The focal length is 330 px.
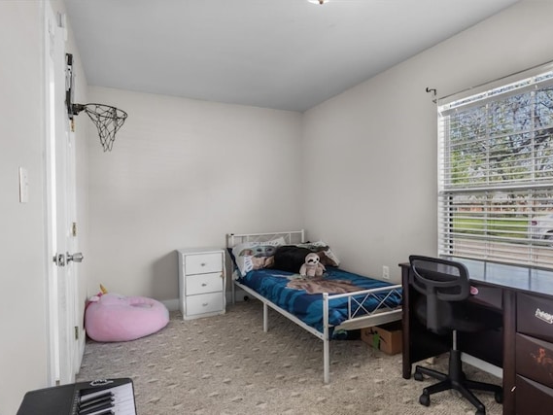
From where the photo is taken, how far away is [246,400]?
6.71ft

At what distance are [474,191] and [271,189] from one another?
8.09 ft

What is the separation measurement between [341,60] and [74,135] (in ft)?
7.50

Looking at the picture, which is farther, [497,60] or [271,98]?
[271,98]

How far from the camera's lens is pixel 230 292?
13.5 feet

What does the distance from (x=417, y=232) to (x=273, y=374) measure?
1656 mm

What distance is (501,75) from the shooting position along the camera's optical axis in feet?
7.52

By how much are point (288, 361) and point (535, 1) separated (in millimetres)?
2940

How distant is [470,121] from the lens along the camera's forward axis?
2510 mm

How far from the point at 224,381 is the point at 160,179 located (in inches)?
92.3

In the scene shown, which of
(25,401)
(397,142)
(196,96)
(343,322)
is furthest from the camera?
(196,96)

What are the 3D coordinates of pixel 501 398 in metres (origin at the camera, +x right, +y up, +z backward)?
(1.36, -1.16, -2.02)

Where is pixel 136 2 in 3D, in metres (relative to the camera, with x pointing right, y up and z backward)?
(-0.90, 1.32, -2.08)

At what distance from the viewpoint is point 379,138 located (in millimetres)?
3255

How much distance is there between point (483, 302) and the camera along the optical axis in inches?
73.4

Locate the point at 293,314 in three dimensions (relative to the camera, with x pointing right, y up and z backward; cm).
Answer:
(14, -86, -263)

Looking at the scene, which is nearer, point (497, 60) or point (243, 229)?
point (497, 60)

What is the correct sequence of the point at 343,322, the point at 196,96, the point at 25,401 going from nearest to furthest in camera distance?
the point at 25,401, the point at 343,322, the point at 196,96

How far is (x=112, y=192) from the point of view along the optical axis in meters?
3.51

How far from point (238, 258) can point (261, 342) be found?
3.54 feet

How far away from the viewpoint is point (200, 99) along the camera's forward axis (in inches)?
155

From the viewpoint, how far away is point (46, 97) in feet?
4.36

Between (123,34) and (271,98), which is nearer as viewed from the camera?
(123,34)
